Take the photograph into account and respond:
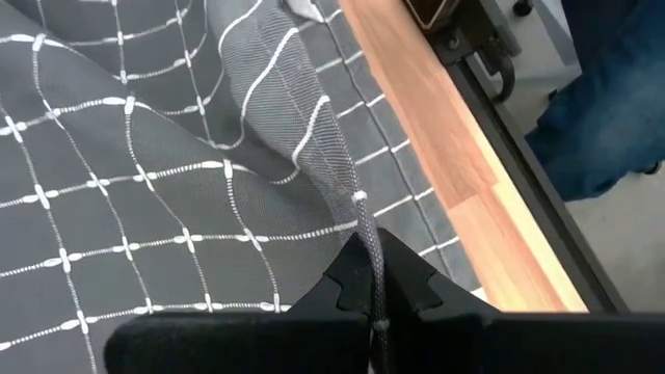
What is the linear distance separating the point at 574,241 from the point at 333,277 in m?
0.18

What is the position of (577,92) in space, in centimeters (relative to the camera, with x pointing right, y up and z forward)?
(37.6, 15.1, 51.6)

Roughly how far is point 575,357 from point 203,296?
0.17 m

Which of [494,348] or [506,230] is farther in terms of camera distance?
[506,230]

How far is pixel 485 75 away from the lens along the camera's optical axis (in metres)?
0.20

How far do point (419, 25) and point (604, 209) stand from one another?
113.8 centimetres

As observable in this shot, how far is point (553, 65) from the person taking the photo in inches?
40.42

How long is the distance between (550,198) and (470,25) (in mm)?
107

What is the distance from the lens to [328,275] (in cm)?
7.3

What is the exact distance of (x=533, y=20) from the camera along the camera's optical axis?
1.07m

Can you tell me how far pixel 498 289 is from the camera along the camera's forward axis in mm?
185

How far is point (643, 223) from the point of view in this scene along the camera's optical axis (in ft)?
3.32

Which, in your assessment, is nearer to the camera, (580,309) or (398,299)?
(398,299)

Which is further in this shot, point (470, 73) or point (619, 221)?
point (619, 221)

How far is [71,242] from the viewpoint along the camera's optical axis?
169 mm

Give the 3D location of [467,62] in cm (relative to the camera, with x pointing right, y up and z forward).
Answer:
(8.0, 7.8, 20.4)

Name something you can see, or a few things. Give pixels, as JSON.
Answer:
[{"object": "cloth ridge", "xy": [343, 177]}]

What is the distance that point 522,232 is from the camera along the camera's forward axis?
0.621 feet
